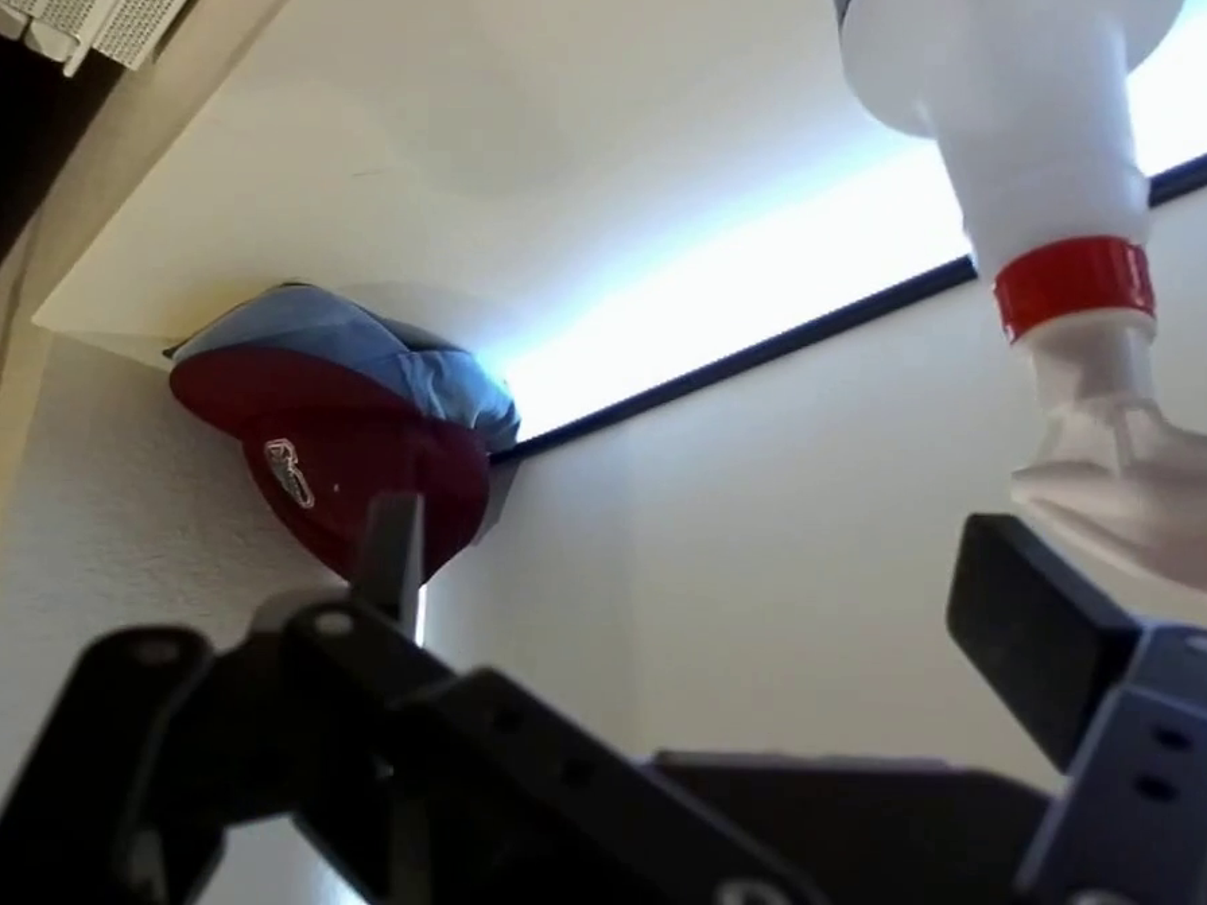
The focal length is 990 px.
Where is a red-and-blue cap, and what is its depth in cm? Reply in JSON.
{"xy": [340, 432], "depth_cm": 72.8}
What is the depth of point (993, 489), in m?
0.516
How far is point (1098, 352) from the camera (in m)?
0.230
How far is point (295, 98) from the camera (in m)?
0.536
